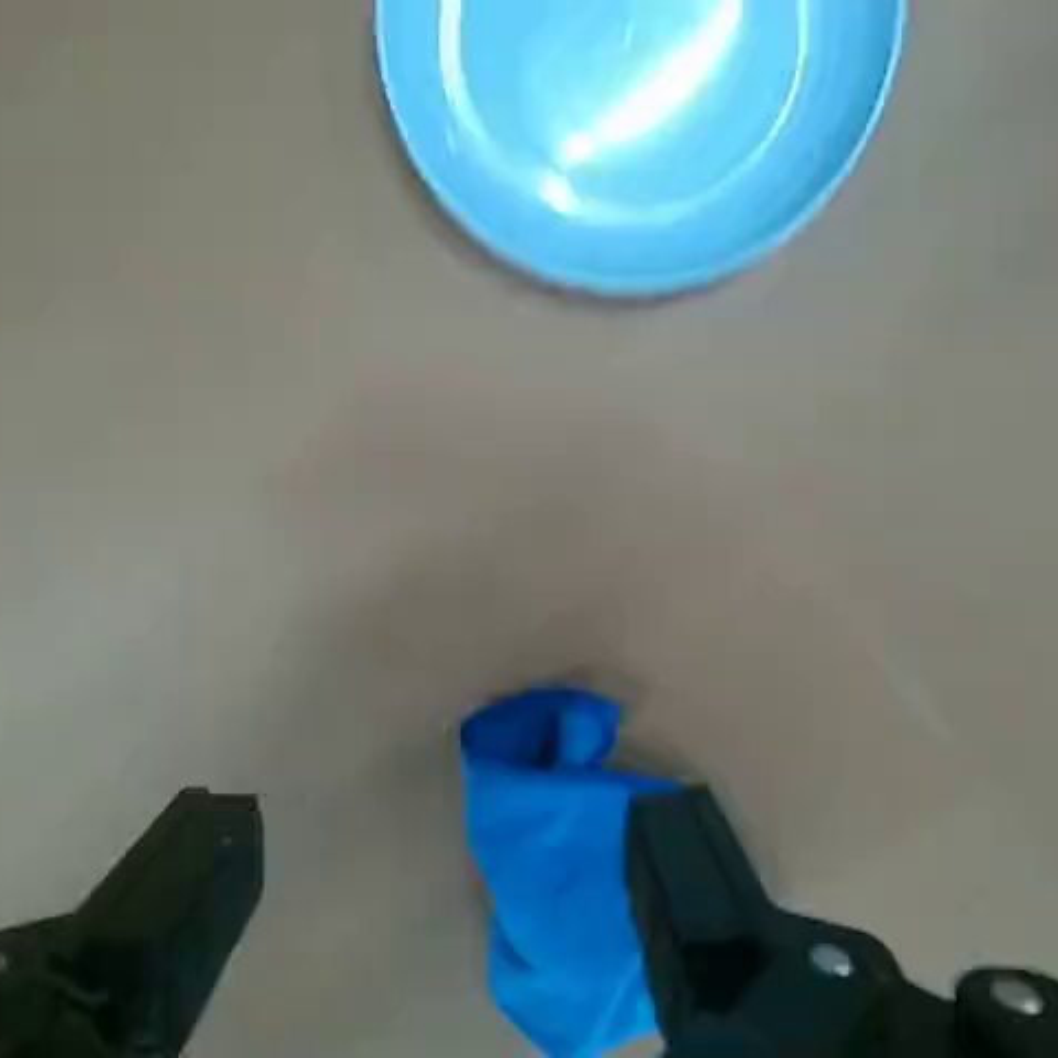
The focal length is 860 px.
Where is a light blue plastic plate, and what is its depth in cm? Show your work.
Position in the image: (631, 148)
Opposite edges: (406, 147), (862, 147)
Size in the image = 862 − 406 = 456 px
Physical size ≈ 17.7 cm
Distance = focal length × physical size ÷ size in the image = 860 × 17.7 ÷ 456 = 33.4 cm
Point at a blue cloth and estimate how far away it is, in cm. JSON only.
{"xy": [547, 814], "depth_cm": 37.2}
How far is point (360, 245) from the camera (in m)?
0.359
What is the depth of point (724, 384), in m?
0.370
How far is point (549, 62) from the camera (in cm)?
33.6
